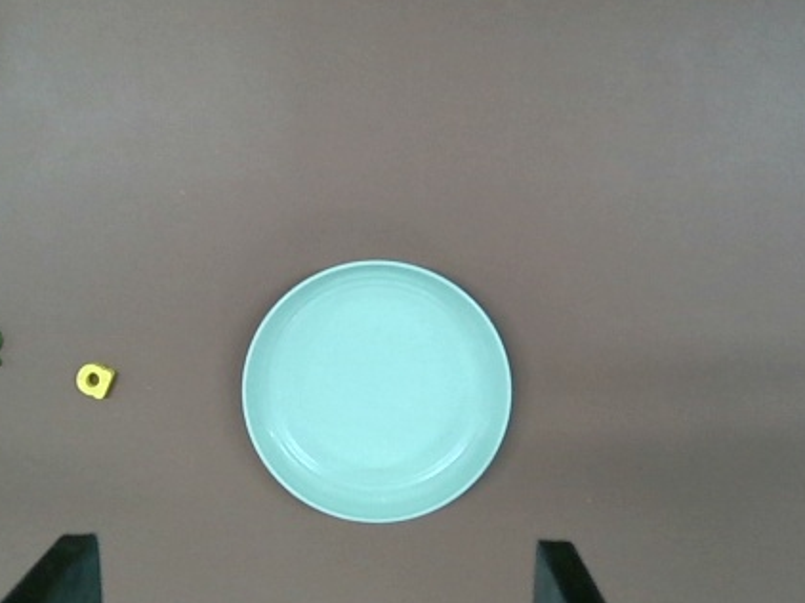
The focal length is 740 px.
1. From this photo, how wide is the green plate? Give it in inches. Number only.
7.8
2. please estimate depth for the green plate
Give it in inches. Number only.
22.3
